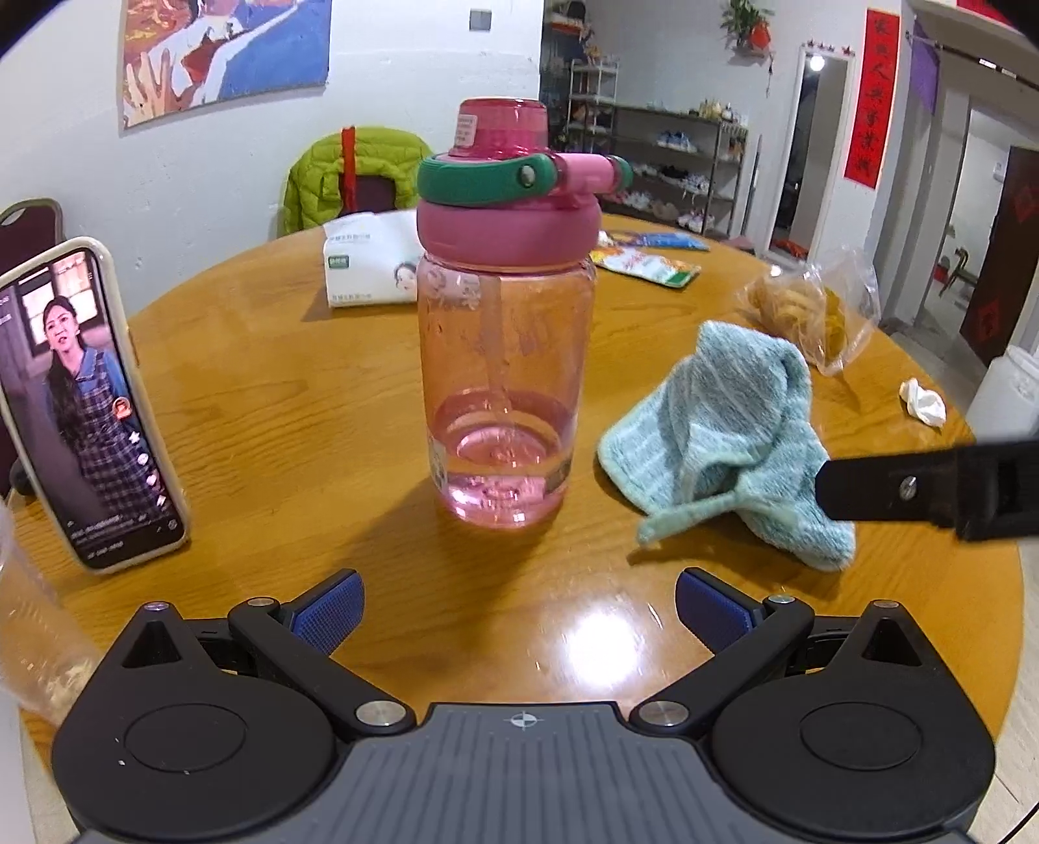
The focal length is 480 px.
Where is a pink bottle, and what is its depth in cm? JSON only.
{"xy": [510, 215], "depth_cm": 15.7}
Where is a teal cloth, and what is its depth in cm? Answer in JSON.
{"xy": [723, 437], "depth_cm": 25.7}
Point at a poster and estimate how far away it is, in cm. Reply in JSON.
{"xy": [867, 147], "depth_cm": 193.9}
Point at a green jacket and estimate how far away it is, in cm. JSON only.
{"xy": [391, 153], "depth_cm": 153.5}
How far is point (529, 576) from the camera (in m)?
0.237
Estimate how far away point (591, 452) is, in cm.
31.1
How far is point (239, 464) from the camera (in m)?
0.282
